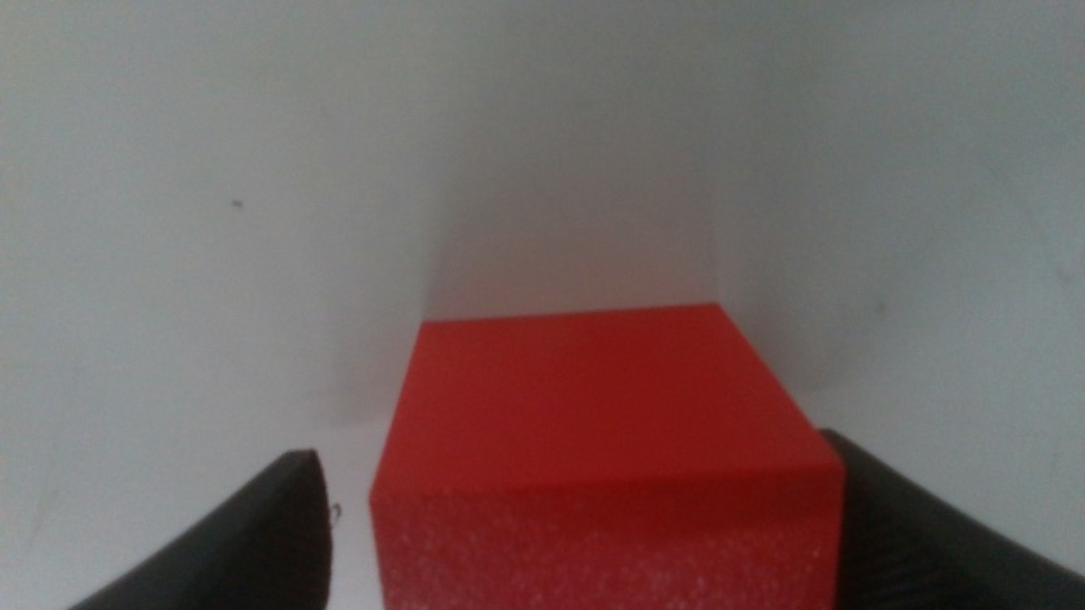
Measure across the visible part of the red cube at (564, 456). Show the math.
Actual size ≈ 5.5 cm
Edges: (382, 456), (836, 456)
Size in the image = 836 - 382 = 454 px
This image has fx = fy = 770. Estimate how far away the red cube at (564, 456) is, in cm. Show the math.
Depth = focal length · actual size / size in the image = 770 · 5.5 / 454 = 9.3 cm
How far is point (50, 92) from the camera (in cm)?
11.7
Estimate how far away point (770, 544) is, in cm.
9.4
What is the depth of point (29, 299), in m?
0.125
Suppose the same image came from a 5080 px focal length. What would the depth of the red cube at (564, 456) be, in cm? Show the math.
Depth = focal length · actual size / size in the image = 5080 · 5.5 / 454 = 61.5 cm
